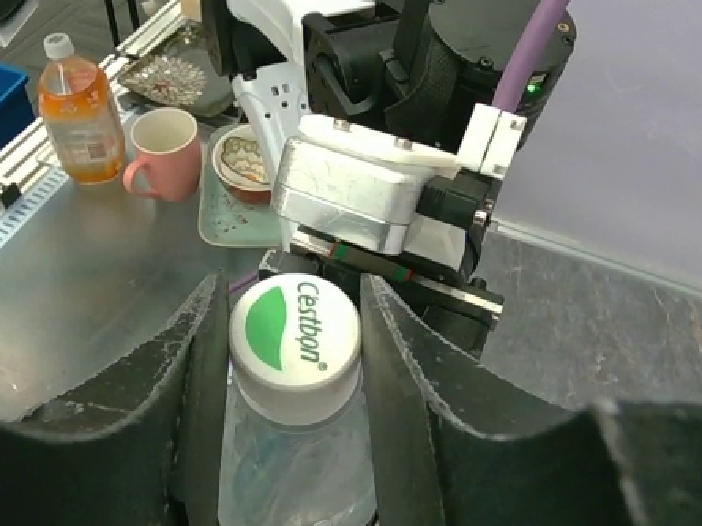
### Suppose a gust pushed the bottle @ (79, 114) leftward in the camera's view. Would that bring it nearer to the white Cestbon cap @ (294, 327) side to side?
No.

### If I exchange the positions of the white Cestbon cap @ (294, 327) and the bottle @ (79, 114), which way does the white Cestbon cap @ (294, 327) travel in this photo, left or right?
Left.

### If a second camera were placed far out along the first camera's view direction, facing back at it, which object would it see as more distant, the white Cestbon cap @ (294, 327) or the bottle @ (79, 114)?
The white Cestbon cap.

